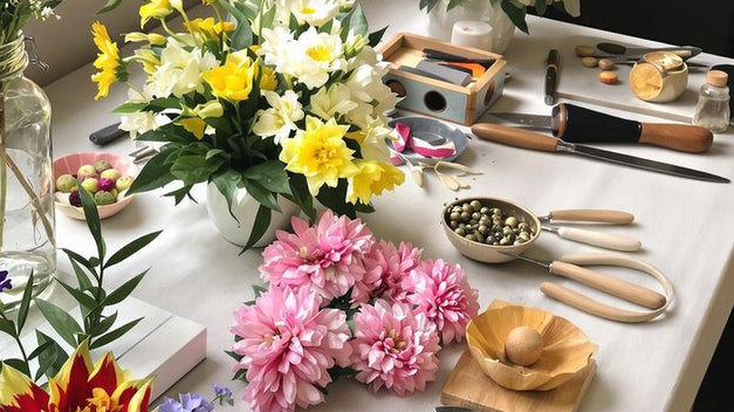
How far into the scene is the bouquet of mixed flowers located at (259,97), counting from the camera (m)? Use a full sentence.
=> Relative to the camera, the bouquet of mixed flowers located at (259,97) sits at a depth of 1.92 m.
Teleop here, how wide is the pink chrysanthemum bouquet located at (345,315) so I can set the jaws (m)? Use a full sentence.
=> From the image, the width of the pink chrysanthemum bouquet located at (345,315) is estimated at 0.23 m.
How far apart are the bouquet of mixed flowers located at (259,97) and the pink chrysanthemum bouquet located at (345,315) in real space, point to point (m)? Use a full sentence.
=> The bouquet of mixed flowers located at (259,97) and the pink chrysanthemum bouquet located at (345,315) are 0.23 m apart.
